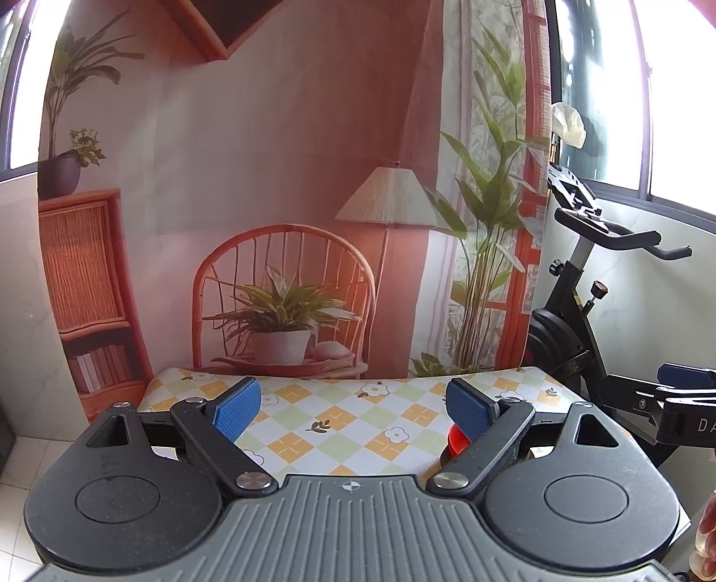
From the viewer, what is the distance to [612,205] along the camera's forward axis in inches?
35.43

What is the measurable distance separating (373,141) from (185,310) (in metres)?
0.526

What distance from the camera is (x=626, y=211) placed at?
85.9 centimetres

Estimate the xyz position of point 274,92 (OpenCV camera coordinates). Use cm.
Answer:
(-14.3, -39.3, 52.7)

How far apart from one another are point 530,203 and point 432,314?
0.419m

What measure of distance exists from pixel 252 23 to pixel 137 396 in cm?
86.8

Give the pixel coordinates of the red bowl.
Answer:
[457, 441]

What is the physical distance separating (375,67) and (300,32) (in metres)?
0.172

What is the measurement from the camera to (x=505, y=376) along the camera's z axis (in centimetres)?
74.3

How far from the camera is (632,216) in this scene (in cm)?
83.9

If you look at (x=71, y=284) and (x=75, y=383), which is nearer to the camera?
(x=71, y=284)

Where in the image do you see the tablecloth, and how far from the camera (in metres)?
(340, 421), 0.584 metres

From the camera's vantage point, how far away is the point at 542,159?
2.490ft

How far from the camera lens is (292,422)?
568 millimetres

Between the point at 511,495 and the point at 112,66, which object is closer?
the point at 511,495

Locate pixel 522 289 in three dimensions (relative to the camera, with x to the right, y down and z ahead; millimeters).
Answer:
(495, -38, 877)

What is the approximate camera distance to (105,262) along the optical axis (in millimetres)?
541

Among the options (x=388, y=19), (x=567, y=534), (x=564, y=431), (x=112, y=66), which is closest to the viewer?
(x=567, y=534)

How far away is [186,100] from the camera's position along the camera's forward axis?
478mm
